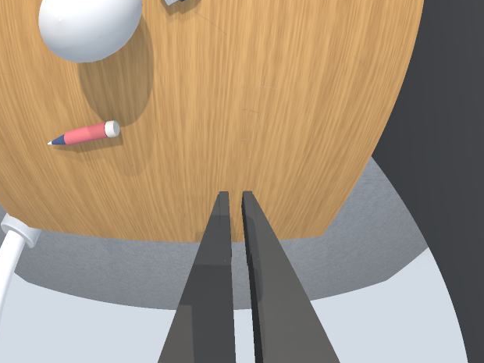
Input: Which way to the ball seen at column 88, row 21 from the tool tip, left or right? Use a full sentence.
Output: Relative to the gripper, the ball seen at column 88, row 21 is on the left.
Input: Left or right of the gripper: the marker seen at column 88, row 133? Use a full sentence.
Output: Horizontally, the marker seen at column 88, row 133 is offset from the gripper to the left.
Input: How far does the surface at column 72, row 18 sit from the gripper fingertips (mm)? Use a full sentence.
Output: The gap from the gripper tips to the surface at column 72, row 18 is around 134 millimetres.
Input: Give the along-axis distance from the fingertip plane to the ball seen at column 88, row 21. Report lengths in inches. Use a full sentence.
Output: Along the tool axis, the ball seen at column 88, row 21 sits beyond the tool tip by 0.7 inches.
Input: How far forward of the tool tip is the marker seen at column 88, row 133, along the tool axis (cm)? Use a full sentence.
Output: The fingertips would draw level with the marker seen at column 88, row 133 after a forward move of 6.9 centimetres.
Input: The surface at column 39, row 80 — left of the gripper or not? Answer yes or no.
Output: yes
